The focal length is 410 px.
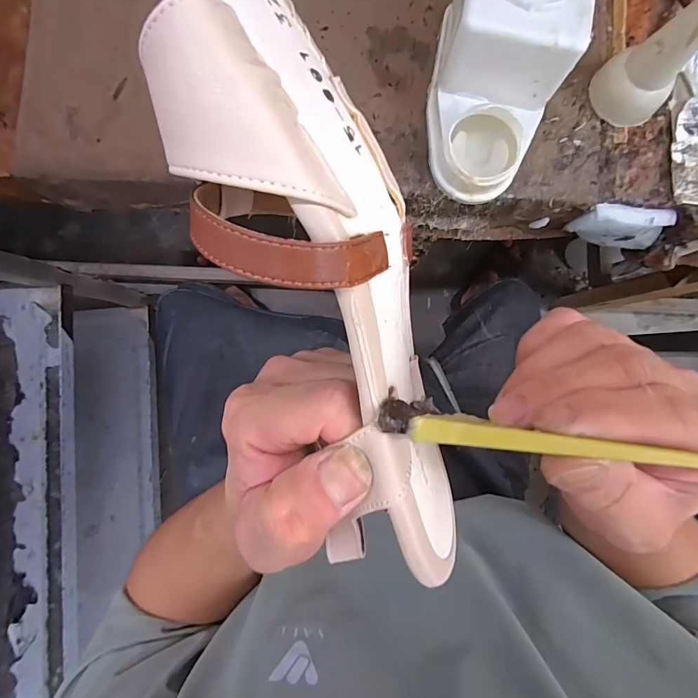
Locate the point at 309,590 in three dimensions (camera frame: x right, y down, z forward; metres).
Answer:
(-0.023, 0.145, 0.273)

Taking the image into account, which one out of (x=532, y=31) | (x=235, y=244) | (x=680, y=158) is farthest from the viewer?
(x=680, y=158)

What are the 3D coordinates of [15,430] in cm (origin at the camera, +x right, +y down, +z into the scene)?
(-48.4, 11.1, 63.6)

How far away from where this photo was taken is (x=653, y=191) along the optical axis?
397mm

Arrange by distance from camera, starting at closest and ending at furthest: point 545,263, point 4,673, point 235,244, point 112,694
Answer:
point 235,244 → point 112,694 → point 4,673 → point 545,263

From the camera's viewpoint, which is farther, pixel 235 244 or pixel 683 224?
pixel 683 224

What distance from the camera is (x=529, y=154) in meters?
0.40

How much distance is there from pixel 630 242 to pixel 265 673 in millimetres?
512

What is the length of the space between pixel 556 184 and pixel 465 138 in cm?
10.6

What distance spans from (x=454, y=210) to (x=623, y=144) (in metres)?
0.18

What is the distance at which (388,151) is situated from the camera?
1.300 ft

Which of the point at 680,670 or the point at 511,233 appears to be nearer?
the point at 680,670

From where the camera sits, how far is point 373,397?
13.5cm

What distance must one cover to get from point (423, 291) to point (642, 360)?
968 millimetres

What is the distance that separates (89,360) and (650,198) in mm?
930

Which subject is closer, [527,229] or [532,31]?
[532,31]

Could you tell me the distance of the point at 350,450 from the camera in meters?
0.14

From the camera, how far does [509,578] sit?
0.28 m

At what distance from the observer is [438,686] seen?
221mm

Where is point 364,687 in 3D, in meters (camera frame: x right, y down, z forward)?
(0.009, 0.166, 0.225)

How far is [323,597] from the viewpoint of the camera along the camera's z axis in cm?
27.0

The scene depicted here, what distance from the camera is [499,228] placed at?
0.49m

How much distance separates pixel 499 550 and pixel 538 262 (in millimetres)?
948
